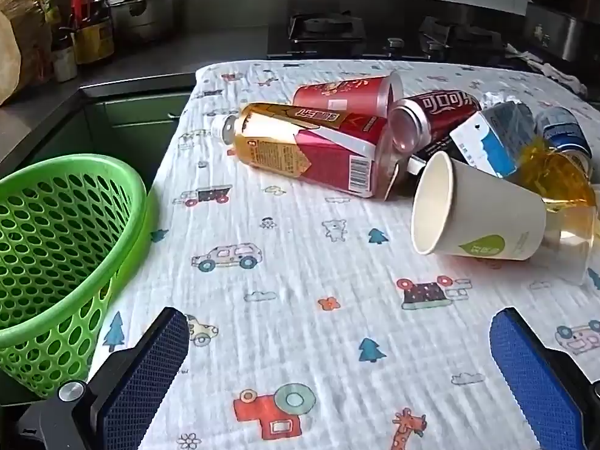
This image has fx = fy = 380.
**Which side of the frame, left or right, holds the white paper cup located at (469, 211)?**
Right.

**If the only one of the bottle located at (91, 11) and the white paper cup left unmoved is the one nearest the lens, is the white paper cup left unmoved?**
Yes.

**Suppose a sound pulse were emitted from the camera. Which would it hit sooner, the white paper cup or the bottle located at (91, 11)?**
The white paper cup.

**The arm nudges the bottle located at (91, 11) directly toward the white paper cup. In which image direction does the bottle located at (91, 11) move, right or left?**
Right.

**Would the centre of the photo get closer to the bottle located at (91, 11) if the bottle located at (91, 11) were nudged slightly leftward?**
No.

